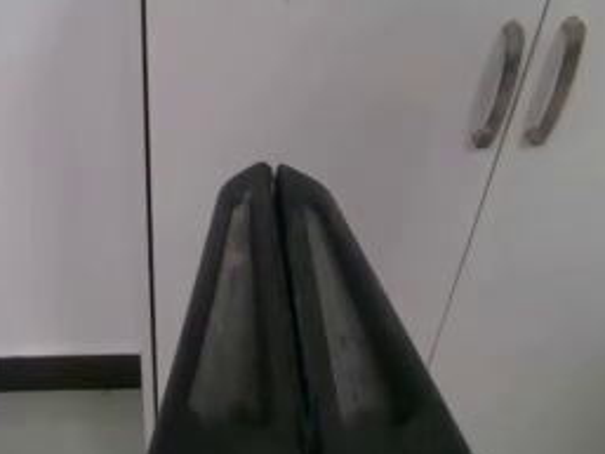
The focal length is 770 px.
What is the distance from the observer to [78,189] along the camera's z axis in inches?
29.97

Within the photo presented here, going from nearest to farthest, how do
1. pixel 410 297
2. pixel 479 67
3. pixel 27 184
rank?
pixel 479 67 < pixel 410 297 < pixel 27 184

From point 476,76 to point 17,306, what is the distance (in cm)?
60.0

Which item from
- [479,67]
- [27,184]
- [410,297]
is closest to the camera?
[479,67]

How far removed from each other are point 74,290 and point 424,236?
0.46 m

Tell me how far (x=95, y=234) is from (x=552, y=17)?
0.52m

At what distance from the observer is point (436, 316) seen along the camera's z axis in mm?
616

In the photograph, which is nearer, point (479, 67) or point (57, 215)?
point (479, 67)

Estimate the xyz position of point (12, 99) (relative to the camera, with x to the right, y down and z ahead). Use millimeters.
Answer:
(-269, -118, 684)

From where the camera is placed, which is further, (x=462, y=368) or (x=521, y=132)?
(x=462, y=368)

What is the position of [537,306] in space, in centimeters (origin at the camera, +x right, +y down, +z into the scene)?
(18.1, 6.3, 62.5)

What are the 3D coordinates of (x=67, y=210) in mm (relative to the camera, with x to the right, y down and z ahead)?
(-246, -17, 777)

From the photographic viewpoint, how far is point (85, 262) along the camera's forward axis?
2.712ft

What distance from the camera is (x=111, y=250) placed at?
2.689 ft

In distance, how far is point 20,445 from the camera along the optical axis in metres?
0.88

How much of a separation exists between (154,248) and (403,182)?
0.17 meters

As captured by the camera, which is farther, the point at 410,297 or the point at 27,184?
the point at 27,184

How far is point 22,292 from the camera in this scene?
840mm

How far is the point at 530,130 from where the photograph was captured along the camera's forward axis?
20.18 inches

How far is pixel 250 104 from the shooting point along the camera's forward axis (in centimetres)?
46.5

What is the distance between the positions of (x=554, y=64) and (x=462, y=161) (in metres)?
0.08

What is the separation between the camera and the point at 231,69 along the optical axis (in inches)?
17.62

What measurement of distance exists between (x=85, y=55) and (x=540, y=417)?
0.53 m
